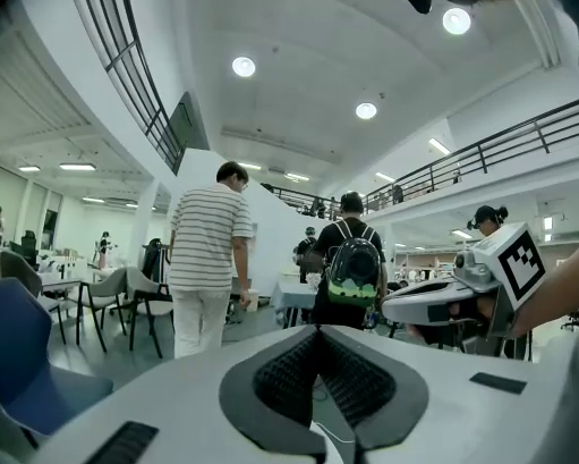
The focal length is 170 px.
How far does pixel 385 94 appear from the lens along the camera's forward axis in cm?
423.0

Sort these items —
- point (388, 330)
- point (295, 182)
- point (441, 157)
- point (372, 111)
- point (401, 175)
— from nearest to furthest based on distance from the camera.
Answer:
1. point (388, 330)
2. point (372, 111)
3. point (441, 157)
4. point (401, 175)
5. point (295, 182)

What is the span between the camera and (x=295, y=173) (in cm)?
1016.3

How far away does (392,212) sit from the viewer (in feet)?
15.766

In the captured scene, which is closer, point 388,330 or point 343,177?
point 388,330

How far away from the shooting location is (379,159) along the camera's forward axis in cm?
661.9

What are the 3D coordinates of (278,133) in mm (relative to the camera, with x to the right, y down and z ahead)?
(-603, -4443, 7253)

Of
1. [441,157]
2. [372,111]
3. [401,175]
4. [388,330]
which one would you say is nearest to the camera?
[388,330]

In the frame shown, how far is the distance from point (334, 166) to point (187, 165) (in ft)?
23.152

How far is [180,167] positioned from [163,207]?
8.004 feet

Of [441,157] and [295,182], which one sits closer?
[441,157]

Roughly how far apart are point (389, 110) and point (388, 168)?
131.86 inches

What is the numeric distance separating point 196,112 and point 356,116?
5.634 m

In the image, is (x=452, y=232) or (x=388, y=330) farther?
(x=452, y=232)

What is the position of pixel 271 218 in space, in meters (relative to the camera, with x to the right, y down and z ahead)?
(-0.533, -0.399, 5.035)

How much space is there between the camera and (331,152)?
7847 mm

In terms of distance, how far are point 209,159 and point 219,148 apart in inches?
153.73

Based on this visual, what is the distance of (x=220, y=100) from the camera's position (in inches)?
225.42

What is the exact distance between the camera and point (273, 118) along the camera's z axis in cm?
645.5

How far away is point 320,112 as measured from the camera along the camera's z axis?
227.41 inches

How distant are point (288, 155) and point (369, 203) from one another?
16.035 ft

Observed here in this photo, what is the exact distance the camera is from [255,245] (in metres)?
4.684

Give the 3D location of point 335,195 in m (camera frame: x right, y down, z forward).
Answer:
(3.076, -2.479, 11.100)
